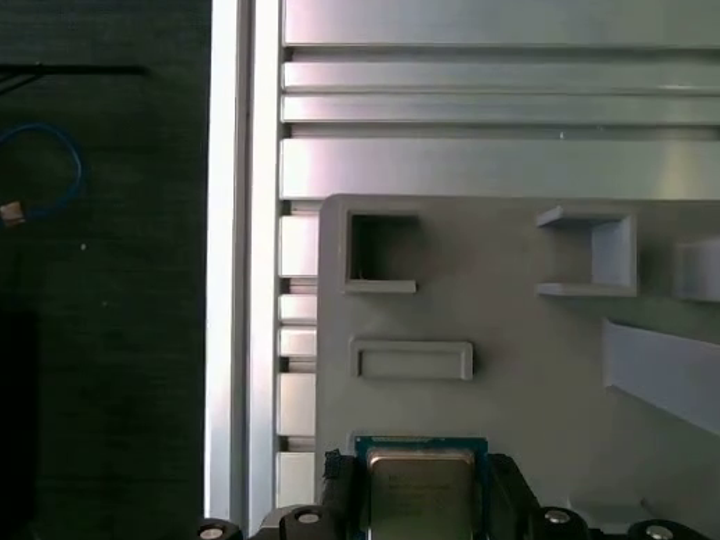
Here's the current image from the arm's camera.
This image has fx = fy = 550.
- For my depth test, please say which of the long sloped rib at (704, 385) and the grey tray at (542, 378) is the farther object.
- the grey tray
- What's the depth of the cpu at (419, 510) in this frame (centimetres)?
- 14.5 centimetres
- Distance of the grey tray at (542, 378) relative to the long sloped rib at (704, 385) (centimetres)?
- 9.3 centimetres
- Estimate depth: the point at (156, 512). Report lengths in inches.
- 45.5 inches
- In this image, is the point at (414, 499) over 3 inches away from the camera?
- yep
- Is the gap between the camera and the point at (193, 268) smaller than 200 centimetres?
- yep
